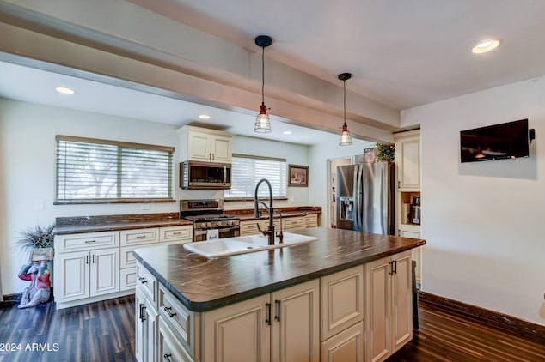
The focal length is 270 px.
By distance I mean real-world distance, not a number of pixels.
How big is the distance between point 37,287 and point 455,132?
5.20 meters

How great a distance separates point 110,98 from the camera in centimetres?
306

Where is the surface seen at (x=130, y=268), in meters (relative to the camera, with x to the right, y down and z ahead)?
(-1.80, 1.11, 3.41)

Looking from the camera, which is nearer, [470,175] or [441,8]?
[441,8]

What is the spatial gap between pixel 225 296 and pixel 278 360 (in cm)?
54

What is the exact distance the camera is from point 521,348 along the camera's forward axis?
2.35m

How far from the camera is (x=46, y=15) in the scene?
4.44 feet

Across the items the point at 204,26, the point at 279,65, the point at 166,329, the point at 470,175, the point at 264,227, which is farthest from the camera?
the point at 264,227

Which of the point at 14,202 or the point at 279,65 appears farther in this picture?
the point at 14,202

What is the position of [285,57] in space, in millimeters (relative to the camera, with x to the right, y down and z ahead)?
(107, -996, 2154)

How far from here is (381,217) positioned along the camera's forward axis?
12.5 ft

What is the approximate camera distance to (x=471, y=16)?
163cm

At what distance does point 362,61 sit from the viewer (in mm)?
2226

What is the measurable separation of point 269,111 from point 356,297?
1744 mm

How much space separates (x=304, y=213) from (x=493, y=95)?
3.38 m

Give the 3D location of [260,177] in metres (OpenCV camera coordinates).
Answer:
(-0.25, -0.06, 5.45)

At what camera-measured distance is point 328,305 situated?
5.32 ft

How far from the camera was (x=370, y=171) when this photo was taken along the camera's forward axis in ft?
13.1

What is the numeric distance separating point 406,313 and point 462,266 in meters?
1.30

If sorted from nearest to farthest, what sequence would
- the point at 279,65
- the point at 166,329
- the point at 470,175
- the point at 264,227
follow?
the point at 166,329 < the point at 279,65 < the point at 470,175 < the point at 264,227

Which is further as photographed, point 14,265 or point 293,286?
point 14,265

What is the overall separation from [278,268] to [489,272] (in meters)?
2.66

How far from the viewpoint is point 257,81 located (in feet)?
7.06
